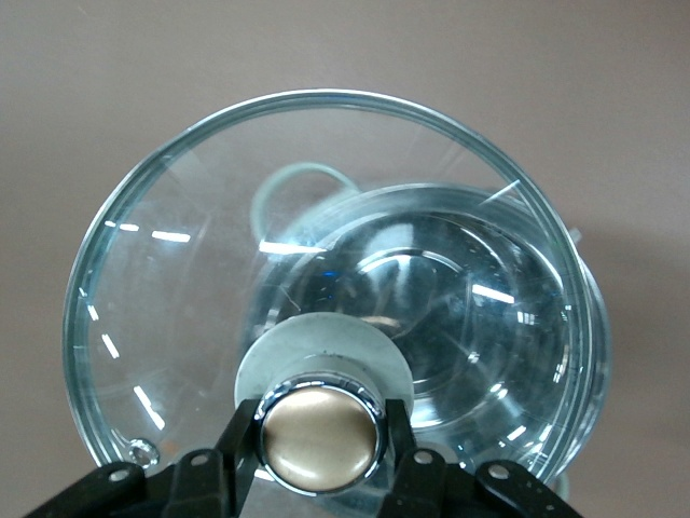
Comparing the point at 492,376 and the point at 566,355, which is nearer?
the point at 566,355

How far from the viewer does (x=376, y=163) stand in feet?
1.14

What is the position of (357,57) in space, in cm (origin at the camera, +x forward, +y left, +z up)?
(35.3, -0.8, 17.4)

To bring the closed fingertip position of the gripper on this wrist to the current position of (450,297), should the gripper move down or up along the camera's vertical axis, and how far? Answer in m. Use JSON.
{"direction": "up", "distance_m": 0.044}

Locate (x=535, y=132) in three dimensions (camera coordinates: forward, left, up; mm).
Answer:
(364, -164, 115)

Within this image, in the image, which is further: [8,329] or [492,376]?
[8,329]

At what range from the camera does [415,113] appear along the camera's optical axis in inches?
6.99

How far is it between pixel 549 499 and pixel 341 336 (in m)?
0.08

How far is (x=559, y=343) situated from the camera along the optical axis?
19.7 centimetres

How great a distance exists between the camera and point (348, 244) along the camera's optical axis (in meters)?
0.22

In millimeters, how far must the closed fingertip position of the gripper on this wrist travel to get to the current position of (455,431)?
87

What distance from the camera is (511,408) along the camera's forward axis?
0.21m

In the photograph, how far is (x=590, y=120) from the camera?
1.189ft

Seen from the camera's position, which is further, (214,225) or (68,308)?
(214,225)

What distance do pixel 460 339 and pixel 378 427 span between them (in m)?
0.10

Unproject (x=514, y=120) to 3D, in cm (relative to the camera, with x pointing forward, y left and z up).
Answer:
(36.3, -14.5, 12.5)

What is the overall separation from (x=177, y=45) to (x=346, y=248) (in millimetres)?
263

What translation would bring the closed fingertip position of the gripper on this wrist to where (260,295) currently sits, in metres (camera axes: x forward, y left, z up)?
(0.058, 0.036, 0.046)

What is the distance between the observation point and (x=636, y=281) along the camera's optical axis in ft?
1.26

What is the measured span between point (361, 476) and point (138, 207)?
0.15 m

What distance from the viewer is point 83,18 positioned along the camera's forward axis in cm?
34.8

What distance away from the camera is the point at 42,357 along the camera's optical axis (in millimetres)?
398

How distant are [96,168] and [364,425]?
355mm

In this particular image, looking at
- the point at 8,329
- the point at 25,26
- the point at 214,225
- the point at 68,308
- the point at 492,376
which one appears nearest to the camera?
the point at 68,308

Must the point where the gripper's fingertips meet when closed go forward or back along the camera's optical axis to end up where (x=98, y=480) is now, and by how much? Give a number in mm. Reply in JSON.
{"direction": "back", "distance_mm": 60}

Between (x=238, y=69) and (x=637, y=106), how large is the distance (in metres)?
0.35

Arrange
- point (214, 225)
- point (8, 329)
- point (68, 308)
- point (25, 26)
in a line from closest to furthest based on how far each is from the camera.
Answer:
point (68, 308), point (214, 225), point (25, 26), point (8, 329)
